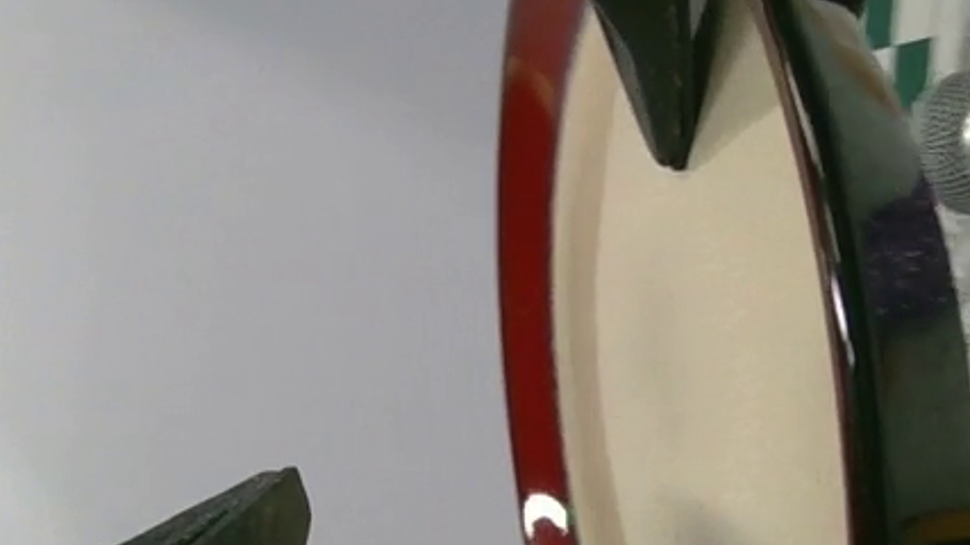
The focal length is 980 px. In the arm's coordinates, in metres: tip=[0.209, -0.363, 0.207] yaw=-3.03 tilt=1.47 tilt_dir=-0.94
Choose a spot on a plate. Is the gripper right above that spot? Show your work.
Plate: pixel (698, 384)
Where the gripper would land: (732, 495)
Offset right in the image ≈ -0.007 m
Offset up in the image ≈ 0.018 m
Image right, in the arm's axes = (cos(yaw), sin(yaw)) = (cos(-3.03), sin(-3.03)) = (-0.994, -0.111)
Image up, in the arm's axes = (-sin(yaw), cos(yaw)) = (0.111, -0.994)
Move = offset right · image right + offset up · image up = -0.007 · (-0.994, -0.111) + 0.018 · (0.111, -0.994) = (0.009, -0.017) m
New position = tip + move = (0.209, -0.363) + (0.009, -0.017) = (0.218, -0.380) m
Length of the move = √(0.009² + (-0.017)²) = 0.019 m
Lined up (within 0.02 m)? 0.019 < 0.02, so yes
